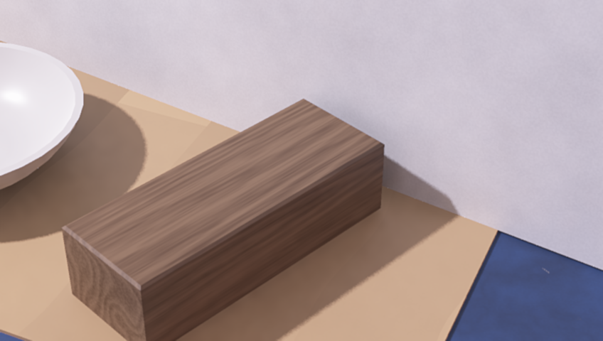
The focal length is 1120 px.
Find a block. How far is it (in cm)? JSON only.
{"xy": [222, 222], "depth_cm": 34.7}
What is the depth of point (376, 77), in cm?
38.6
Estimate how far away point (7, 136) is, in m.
0.428
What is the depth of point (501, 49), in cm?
35.2
